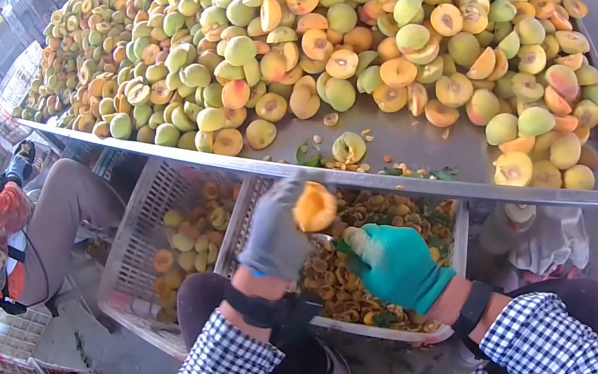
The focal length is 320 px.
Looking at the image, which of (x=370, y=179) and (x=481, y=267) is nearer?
(x=370, y=179)

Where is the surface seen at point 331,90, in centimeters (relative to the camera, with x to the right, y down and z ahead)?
(5.6, -17.1, 55.0)

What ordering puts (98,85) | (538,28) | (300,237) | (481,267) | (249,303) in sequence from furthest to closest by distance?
1. (98,85)
2. (481,267)
3. (538,28)
4. (300,237)
5. (249,303)

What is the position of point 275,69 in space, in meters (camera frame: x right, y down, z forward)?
(-0.048, -0.226, 0.593)

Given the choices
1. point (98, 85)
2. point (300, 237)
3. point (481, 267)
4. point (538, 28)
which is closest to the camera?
point (300, 237)

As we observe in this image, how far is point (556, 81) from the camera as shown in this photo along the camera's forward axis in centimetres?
38.2

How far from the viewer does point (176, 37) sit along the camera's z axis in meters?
0.735

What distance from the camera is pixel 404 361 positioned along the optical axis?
0.689 m

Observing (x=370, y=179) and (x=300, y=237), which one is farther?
(x=370, y=179)

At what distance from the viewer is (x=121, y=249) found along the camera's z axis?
0.773 meters

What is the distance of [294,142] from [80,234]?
98.9cm

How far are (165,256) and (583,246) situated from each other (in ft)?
3.587

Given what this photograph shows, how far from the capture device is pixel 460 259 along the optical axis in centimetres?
50.3

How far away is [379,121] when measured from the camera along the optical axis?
0.575 meters

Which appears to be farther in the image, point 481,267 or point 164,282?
point 164,282

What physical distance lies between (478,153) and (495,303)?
0.903 ft

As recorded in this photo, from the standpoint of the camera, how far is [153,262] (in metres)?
0.878

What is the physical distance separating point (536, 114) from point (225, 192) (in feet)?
2.975

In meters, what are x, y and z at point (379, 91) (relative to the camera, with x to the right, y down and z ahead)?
(0.139, -0.164, 0.529)

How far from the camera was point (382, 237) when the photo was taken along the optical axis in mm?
336

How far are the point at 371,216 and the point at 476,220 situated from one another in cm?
24.2

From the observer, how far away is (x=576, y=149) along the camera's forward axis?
0.353 metres

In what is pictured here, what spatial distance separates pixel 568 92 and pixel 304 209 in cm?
47.3
